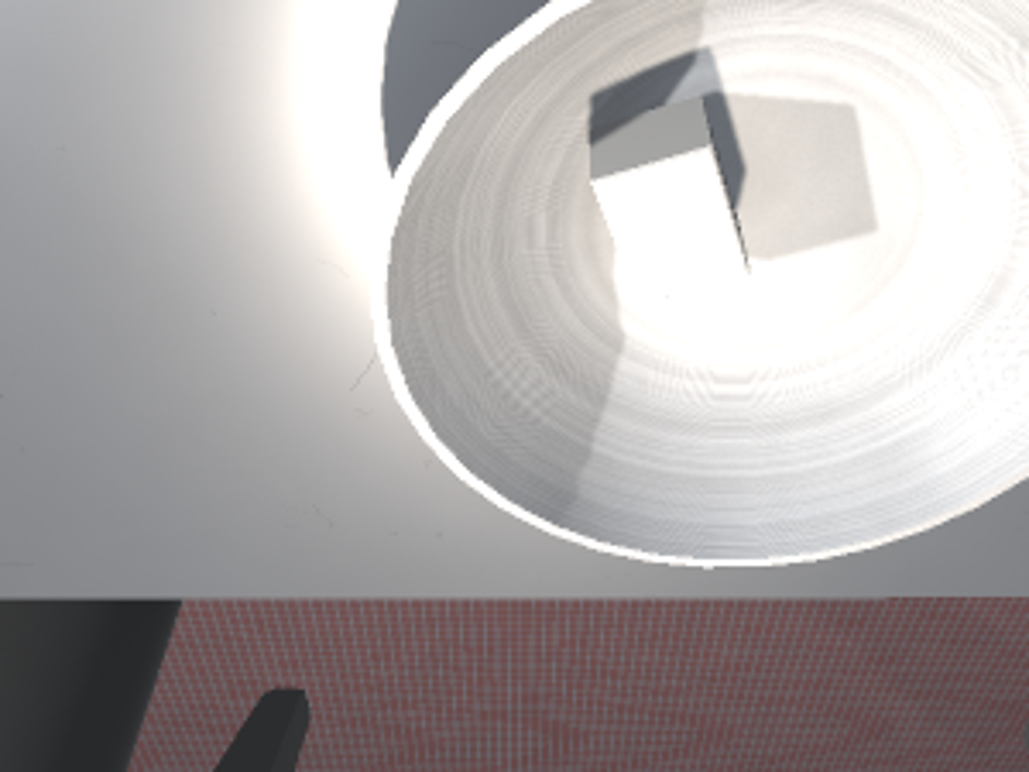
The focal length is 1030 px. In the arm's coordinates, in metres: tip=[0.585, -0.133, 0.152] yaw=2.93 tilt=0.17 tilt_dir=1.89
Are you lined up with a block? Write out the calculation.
Block: at (667, 200)
Going straight down, the gripper lands at: (623, 232)
Error right in the picture ≈ 0.009 m
Error up in the picture ≈ 0.007 m
Picture right, in the arm's axes = (cos(yaw), sin(yaw)) = (cos(2.93), sin(2.93)) = (-0.978, 0.210)
Picture up, in the arm's axes = (-sin(yaw), cos(yaw)) = (-0.210, -0.978)
Move = error right * picture right + error up * picture up = 0.009 * (-0.978, 0.210) + 0.007 * (-0.210, -0.978) = (-0.010, -0.005) m
New position = tip + move = (0.585, -0.133) + (-0.010, -0.005) = (0.575, -0.138) m
Length of the move = sqrt((-0.010)^2 + (-0.005)^2) = 0.011 m
Lined up (within 0.02 m)? 0.011 < 0.02, so yes
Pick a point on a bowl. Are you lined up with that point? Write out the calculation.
Bowl: at (879, 221)
Going straight down, the gripper lands at: (623, 232)
Error right in the picture ≈ 0.059 m
Error up in the picture ≈ -0.017 m
Picture right, in the arm's axes = (cos(yaw), sin(yaw)) = (cos(2.93), sin(2.93)) = (-0.978, 0.210)
Picture up, in the arm's axes = (-sin(yaw), cos(yaw)) = (-0.210, -0.978)
Move = error right * picture right + error up * picture up = 0.059 * (-0.978, 0.210) + (-0.017) * (-0.210, -0.978) = (-0.054, 0.029) m
New position = tip + move = (0.585, -0.133) + (-0.054, 0.029) = (0.531, -0.104) m
Length of the move = sqrt((-0.054)^2 + 0.029^2) = 0.061 m
Lined up (within 0.02 m)? 0.061 >= 0.02, so no
